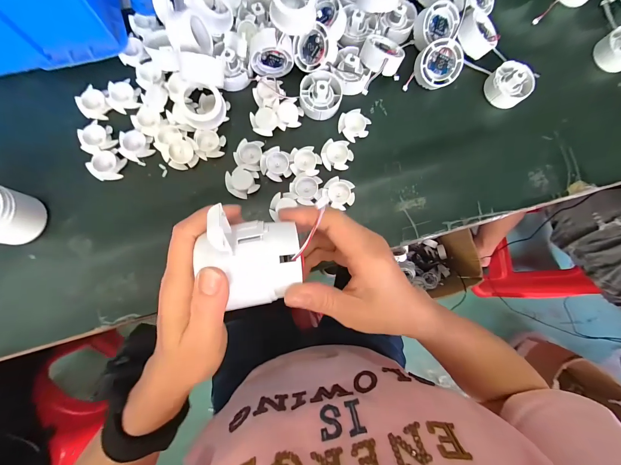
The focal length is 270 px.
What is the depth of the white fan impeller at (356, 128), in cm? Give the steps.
Edges: (354, 109), (354, 142)
Real size ≈ 4.4 cm
Size in pixels = 142 − 109 = 33 px
Distance from the camera = focal length × real size / size in pixels = 270 × 4.4 / 33 = 36.0 cm
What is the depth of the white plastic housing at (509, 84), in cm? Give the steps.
Edges: (489, 103), (529, 67)
Real size ≈ 7.3 cm
Size in pixels = √((529 − 489)² + (103 − 67)²) = 54 px
Distance from the camera = focal length × real size / size in pixels = 270 × 7.3 / 54 = 36.5 cm
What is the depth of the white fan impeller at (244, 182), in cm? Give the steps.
Edges: (225, 184), (259, 184)
Real size ≈ 4.3 cm
Size in pixels = 259 − 225 = 34 px
Distance from the camera = focal length × real size / size in pixels = 270 × 4.3 / 34 = 34.1 cm
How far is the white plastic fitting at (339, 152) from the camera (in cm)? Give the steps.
Edges: (320, 154), (353, 154)
Real size ≈ 4.3 cm
Size in pixels = 353 − 320 = 33 px
Distance from the camera = focal length × real size / size in pixels = 270 × 4.3 / 33 = 35.2 cm
